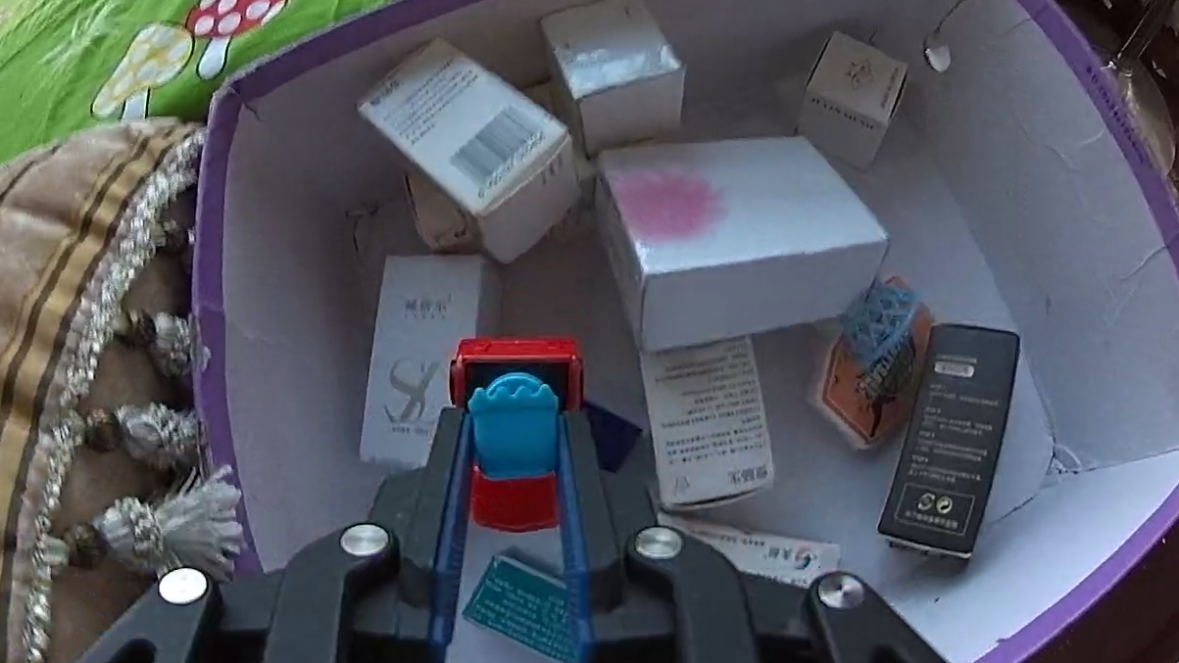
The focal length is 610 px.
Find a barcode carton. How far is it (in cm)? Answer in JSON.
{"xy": [498, 156], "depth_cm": 18.3}
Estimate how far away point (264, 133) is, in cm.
21.0
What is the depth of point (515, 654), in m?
0.202
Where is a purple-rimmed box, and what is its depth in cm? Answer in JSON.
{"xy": [1021, 200], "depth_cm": 18.8}
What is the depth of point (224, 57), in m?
0.214
